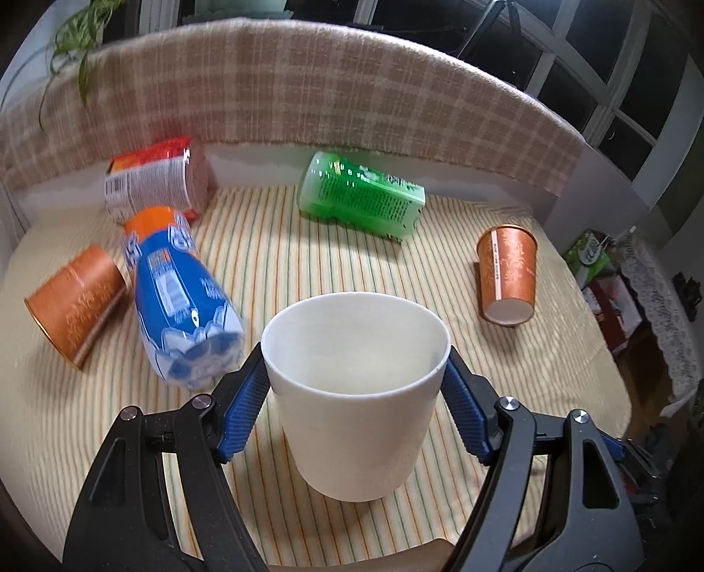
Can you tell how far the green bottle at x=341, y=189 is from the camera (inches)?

9.5 inches

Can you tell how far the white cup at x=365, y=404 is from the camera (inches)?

2.9 inches

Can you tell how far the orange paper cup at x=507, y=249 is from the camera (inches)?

9.3 inches

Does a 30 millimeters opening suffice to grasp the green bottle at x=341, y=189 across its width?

no

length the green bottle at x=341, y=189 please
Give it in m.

0.115 meters

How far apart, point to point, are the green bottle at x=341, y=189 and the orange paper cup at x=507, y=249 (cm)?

17.1 centimeters

